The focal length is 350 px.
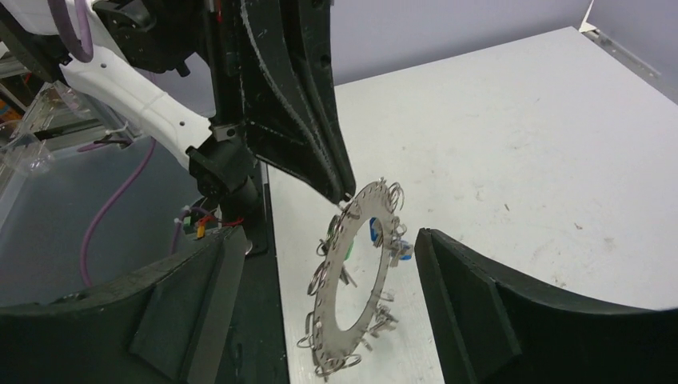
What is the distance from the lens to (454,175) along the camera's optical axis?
55.6cm

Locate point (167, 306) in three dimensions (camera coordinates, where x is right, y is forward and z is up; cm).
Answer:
(-4.1, 8.4, -2.8)

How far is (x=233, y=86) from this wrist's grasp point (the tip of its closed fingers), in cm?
12.4

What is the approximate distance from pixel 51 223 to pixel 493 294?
77.7cm

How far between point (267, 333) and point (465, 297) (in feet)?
1.311

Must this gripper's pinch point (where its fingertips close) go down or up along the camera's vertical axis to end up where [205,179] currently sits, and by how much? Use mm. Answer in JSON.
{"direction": "up", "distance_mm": 34}

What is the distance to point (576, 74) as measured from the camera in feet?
2.163

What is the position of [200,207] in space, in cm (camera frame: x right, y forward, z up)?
(-22.8, 58.1, -2.7)

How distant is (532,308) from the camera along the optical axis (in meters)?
0.065

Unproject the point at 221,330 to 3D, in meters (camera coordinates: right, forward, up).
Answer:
(-0.041, 0.123, -0.050)

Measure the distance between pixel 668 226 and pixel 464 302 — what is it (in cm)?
53.8

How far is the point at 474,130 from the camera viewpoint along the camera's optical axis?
61.0 centimetres

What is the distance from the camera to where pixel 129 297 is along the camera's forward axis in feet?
0.238

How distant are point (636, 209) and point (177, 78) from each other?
80.8cm

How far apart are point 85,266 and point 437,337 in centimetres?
61.5

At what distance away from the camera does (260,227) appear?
21.33 inches

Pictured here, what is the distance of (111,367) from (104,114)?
779mm

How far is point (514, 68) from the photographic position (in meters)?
0.698

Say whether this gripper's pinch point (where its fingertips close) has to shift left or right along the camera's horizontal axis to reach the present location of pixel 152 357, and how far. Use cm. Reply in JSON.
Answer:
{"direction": "left", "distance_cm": 3.8}

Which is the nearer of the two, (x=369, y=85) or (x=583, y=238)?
(x=583, y=238)

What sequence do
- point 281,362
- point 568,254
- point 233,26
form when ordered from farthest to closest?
point 568,254, point 281,362, point 233,26

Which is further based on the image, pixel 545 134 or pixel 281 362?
pixel 545 134

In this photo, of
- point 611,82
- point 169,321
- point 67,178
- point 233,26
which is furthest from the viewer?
point 67,178

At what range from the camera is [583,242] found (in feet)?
1.499

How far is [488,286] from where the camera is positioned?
8.4 cm

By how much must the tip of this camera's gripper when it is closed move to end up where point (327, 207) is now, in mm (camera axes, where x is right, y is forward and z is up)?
(-11, 406, -7)

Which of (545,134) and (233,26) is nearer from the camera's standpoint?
(233,26)
